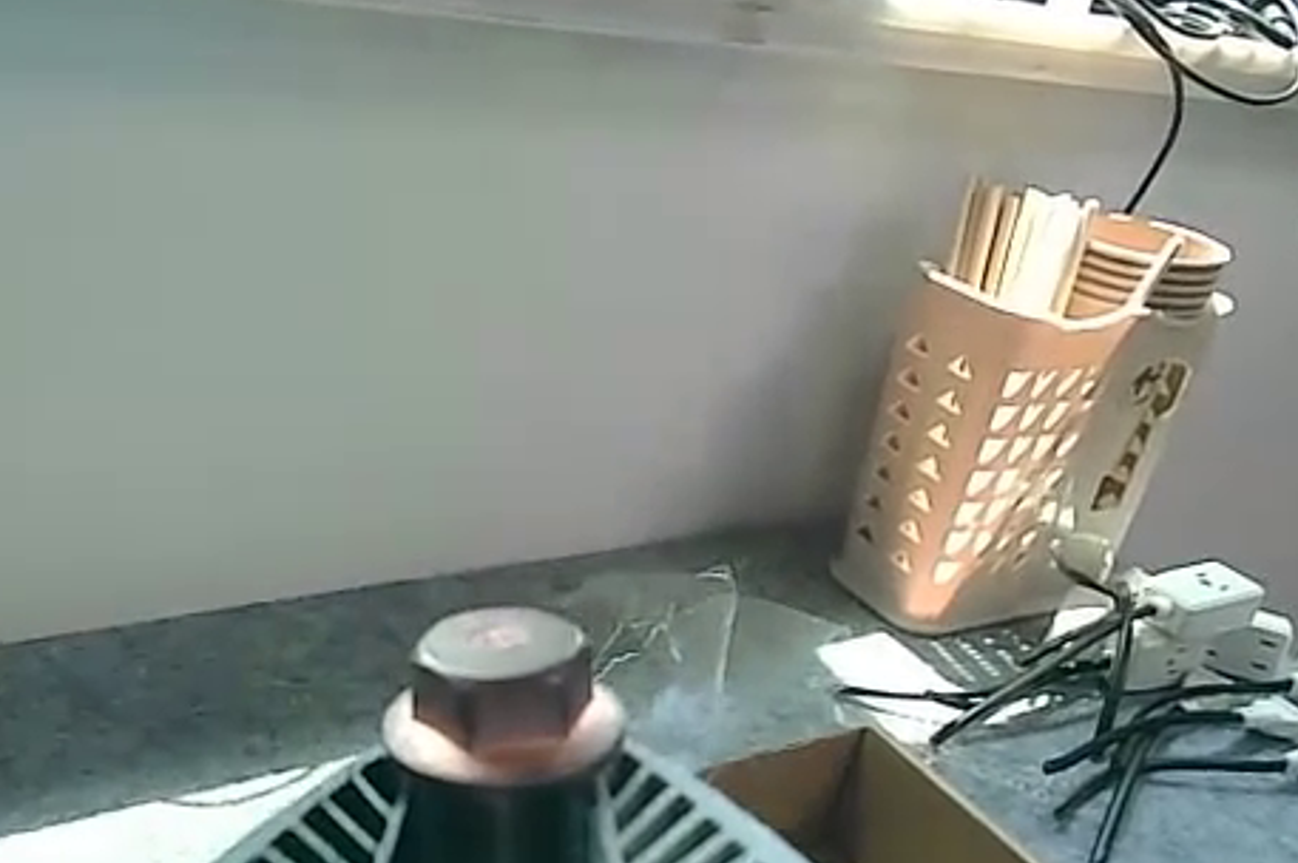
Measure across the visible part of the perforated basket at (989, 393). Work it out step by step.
True size ≈ 9.6 cm
Opposite edges: (872, 430), (1072, 484)
Size in the image = sqrt((1072 - 872)^2 + (484 - 430)^2) = 207 px
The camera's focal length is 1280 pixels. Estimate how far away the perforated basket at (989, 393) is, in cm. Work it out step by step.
Depth = focal length * true size / size in the image = 1280 * 9.6 / 207 = 59.4 cm
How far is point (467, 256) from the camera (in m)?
0.52
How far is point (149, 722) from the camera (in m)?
0.46
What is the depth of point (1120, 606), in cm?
57.8
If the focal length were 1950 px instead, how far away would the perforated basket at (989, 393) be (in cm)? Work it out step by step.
Depth = focal length * true size / size in the image = 1950 * 9.6 / 207 = 90.4 cm
